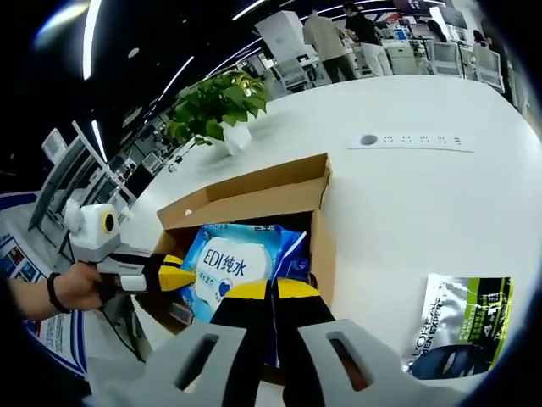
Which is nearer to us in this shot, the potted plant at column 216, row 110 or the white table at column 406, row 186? the white table
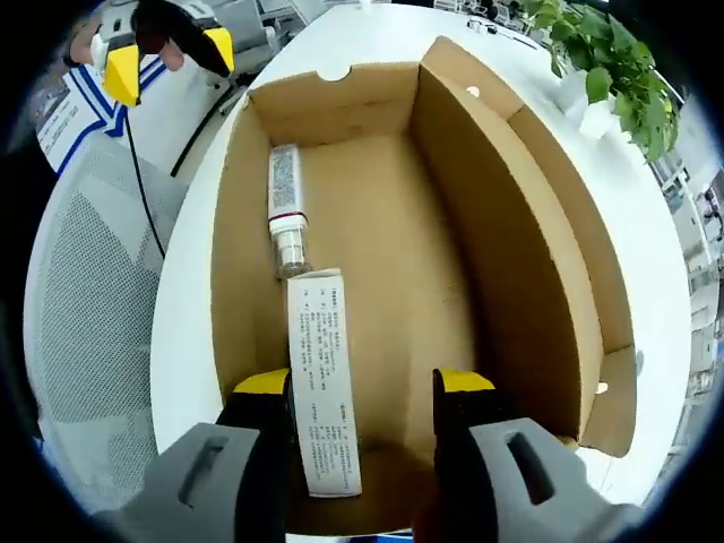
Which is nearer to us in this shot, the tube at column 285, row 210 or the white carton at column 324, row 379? the white carton
